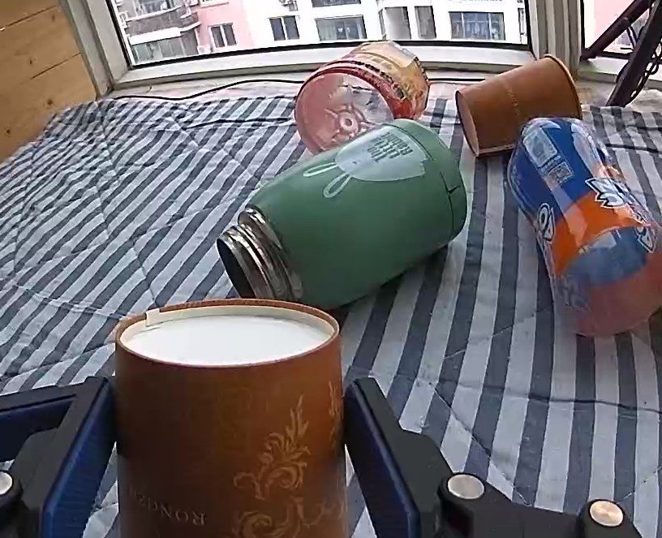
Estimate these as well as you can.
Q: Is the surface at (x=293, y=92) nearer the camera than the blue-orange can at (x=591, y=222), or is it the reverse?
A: the blue-orange can at (x=591, y=222)
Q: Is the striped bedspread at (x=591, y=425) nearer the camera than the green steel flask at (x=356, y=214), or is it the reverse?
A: the striped bedspread
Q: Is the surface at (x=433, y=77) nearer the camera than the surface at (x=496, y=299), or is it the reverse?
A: the surface at (x=496, y=299)
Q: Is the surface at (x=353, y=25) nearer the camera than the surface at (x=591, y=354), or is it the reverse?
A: the surface at (x=591, y=354)
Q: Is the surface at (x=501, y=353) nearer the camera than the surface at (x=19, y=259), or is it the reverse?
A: the surface at (x=501, y=353)
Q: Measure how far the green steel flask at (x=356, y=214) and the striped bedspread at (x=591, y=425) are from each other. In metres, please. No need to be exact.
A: 0.14 m
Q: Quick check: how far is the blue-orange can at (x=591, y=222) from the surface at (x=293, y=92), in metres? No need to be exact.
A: 0.41 m
